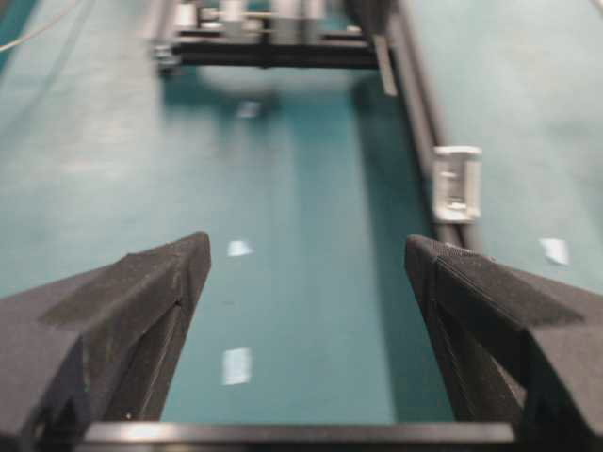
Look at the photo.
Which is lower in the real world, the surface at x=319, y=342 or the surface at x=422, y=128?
The surface at x=319, y=342 is lower.
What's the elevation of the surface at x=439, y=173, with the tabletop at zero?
It's 5.2 cm up.
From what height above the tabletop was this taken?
The camera is at 25.5 cm.
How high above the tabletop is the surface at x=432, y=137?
It's 3.5 cm up.
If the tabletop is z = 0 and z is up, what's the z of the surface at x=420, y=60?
It's 3.4 cm up.
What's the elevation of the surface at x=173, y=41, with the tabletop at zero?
Its height is 3.4 cm.
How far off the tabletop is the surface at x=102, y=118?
Its height is 0.0 cm.
